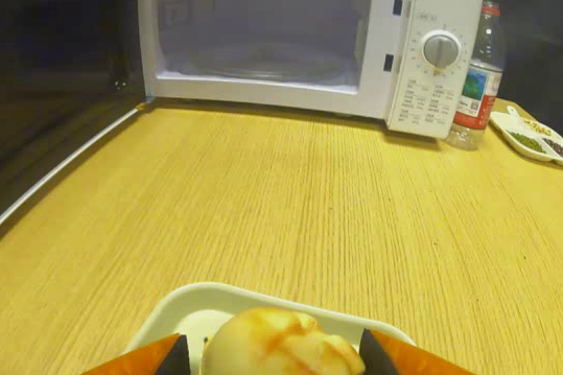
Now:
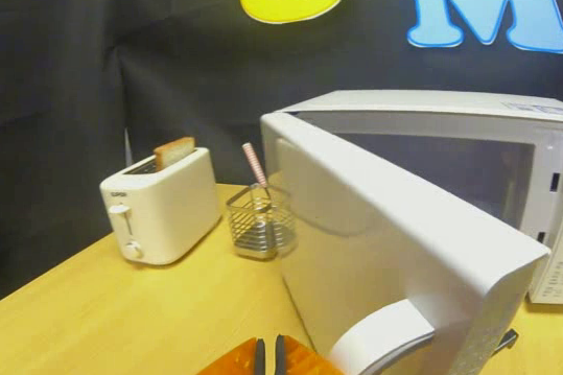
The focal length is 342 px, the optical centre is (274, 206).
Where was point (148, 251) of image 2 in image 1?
hidden
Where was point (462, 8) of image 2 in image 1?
out of view
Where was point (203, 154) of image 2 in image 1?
hidden
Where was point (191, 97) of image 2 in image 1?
out of view
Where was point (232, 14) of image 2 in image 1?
out of view
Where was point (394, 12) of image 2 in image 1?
out of view
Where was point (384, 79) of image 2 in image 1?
out of view
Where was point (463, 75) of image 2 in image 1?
out of view
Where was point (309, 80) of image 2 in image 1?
out of view
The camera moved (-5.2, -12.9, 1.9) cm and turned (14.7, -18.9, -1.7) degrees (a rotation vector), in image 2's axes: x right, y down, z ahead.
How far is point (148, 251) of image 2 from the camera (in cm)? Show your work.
Same point in image 1: hidden, so can't triangulate
Depth by eye ≈ 52.2 cm
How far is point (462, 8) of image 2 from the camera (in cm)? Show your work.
Same point in image 1: out of view, so can't triangulate
Depth by eye ≈ 49.0 cm
